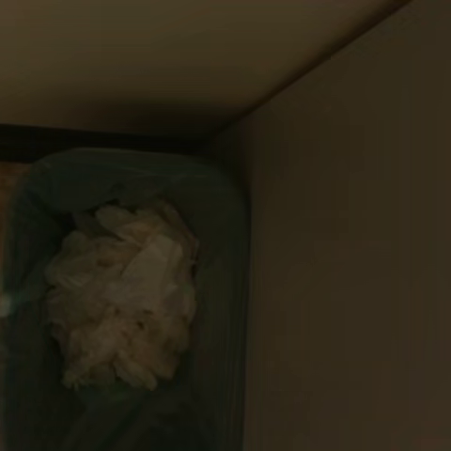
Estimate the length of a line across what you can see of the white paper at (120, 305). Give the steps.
Actual span: about 26.7 cm
Edge pixels: (120, 379), (122, 206)
Span in pixels = sqrt((122 - 120)^2 + (379 - 206)^2) = 173 px
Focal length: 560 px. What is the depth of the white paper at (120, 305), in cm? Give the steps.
Depth = focal length * actual span / span in pixels = 560 * 26.7 / 173 = 86.4 cm
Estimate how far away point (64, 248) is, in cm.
84.2
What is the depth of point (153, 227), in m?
0.837
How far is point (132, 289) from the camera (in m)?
0.844
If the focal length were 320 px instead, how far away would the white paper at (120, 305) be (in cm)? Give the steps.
Depth = focal length * actual span / span in pixels = 320 * 26.7 / 173 = 49.4 cm
